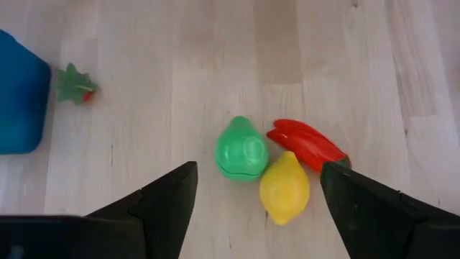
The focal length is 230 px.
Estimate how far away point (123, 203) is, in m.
0.068
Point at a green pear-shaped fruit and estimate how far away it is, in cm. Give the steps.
Pixel: (241, 150)
Opposite edges: (223, 131), (260, 176)
Size in the image = sqrt((260 - 223)^2 + (176 - 131)^2) = 58 px
True size ≈ 4.9 cm
Depth = focal length * true size / size in the image = 230 * 4.9 / 58 = 19.4 cm
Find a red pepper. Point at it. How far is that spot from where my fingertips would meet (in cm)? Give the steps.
Where the fingertips would meet: at (253, 172), depth ≈ 11.0 cm
Red pepper: at (295, 135), depth ≈ 21.4 cm
Ahead = object depth - fingertip depth = 21.4 - 11.0 = 10.4 cm
Right of the fingertips ≈ 4.8 cm
Down from the fingertips ≈ -1.6 cm
Total distance = sqrt(ahead^2 + right^2 + down^2) = sqrt(10.4^2 + 4.8^2 + (-1.6)^2) = 11.6 cm
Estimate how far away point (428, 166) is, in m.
0.214
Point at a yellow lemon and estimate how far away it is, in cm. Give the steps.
Pixel: (284, 183)
Opposite edges: (270, 167), (300, 212)
Size in the image = sqrt((300 - 270)^2 + (212 - 167)^2) = 54 px
True size ≈ 4.4 cm
Depth = focal length * true size / size in the image = 230 * 4.4 / 54 = 18.7 cm
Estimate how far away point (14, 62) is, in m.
0.224
